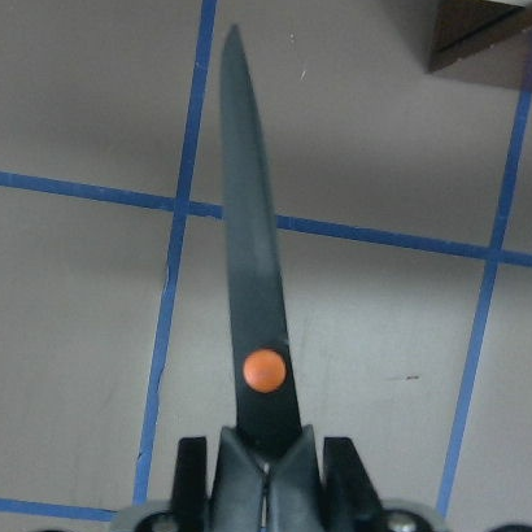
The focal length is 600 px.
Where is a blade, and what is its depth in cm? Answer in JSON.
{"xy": [267, 414], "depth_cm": 14.8}
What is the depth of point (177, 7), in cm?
41.8
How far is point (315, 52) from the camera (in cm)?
42.8
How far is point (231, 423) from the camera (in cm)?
45.8
